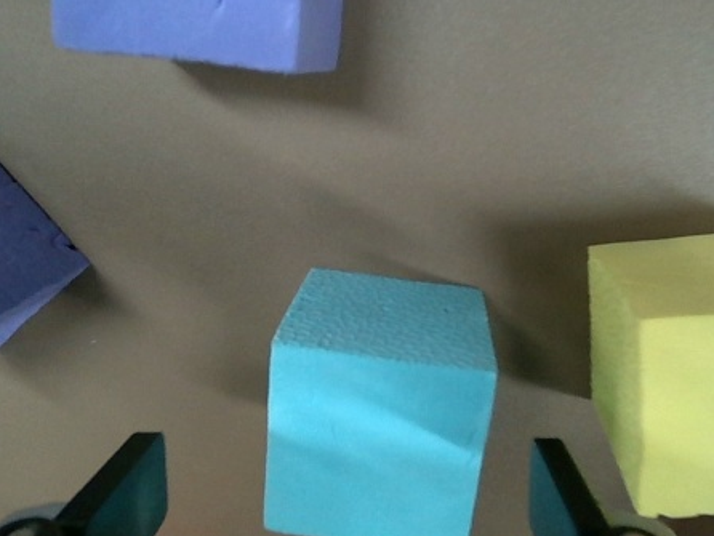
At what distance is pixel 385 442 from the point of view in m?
0.168

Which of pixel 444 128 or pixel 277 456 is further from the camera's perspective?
pixel 444 128

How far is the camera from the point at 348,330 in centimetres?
17.4

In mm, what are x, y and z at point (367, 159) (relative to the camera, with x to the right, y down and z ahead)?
(4, -36, 203)

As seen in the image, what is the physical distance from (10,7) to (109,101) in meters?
0.042

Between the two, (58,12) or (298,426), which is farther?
(298,426)

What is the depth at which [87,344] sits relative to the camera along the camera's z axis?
0.792 feet

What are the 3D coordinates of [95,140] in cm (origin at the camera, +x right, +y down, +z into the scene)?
(-8.9, -4.4, 21.4)

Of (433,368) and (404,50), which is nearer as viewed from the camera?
(433,368)

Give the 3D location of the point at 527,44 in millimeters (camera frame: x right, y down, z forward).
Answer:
(52, -69, 185)

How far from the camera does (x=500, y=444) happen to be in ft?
0.767

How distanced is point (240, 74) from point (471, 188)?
0.274 ft

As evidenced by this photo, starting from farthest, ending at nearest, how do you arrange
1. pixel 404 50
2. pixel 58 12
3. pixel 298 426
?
pixel 404 50 → pixel 298 426 → pixel 58 12

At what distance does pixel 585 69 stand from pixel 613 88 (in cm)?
1.1

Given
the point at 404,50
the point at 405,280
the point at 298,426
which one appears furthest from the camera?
the point at 405,280

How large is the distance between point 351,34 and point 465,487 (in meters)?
0.138

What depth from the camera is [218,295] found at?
22.7cm

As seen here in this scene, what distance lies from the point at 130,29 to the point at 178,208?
8.5 cm

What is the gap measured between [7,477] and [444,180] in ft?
0.720

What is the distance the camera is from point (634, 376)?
160mm

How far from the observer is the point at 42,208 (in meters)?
0.225

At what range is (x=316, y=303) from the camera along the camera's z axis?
0.189 meters

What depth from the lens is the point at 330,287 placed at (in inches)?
7.99
